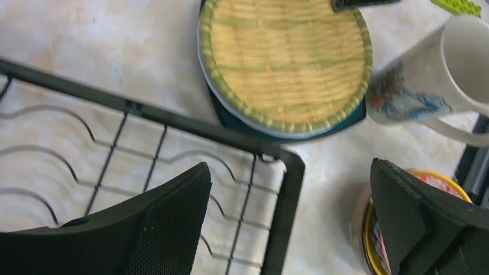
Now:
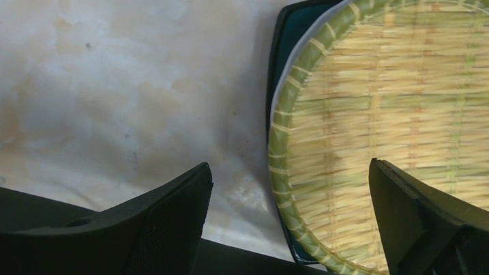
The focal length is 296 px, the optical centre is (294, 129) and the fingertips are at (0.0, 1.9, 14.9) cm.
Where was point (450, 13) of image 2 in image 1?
out of view
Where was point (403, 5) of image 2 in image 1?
out of view
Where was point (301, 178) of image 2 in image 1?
[224, 61]
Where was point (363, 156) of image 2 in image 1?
[260, 54]
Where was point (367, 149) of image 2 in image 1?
[262, 50]
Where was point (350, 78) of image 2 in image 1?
[242, 9]
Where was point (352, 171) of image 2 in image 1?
[254, 61]
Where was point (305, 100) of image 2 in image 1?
[219, 18]
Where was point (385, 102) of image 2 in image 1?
[266, 24]
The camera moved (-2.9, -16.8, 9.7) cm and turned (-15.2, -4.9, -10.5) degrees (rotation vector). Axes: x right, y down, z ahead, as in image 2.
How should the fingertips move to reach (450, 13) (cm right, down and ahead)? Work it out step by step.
Same point in image 1: out of view, so can't triangulate
Estimated depth ≈ 15.4 cm
Right of the camera = (x − centre x) × depth ÷ focal length = (450 − 294) × 15.4 ÷ 296 = 8.1 cm
Down from the camera = (y − centre y) × depth ÷ focal length = (13 − 129) × 15.4 ÷ 296 = -6.0 cm
Offset = (right, down, depth) − fingertips = (8.1, -6.0, 15.4) − (0.0, 1.9, 14.9) = (8.1, -7.9, 0.5) cm
Between the fingers? no
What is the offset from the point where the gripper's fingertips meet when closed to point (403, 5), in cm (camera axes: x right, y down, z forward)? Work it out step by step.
Same point in image 1: out of view, so can't triangulate
Estimated depth ≈ 14.8 cm
Right of the camera = (x − centre x) × depth ÷ focal length = (403 − 294) × 14.8 ÷ 296 = 5.5 cm
Down from the camera = (y − centre y) × depth ÷ focal length = (5 − 129) × 14.8 ÷ 296 = -6.2 cm
Offset = (right, down, depth) − fingertips = (5.5, -6.2, 14.8) − (0.0, 1.9, 14.9) = (5.5, -8.1, -0.1) cm
Between the fingers? no
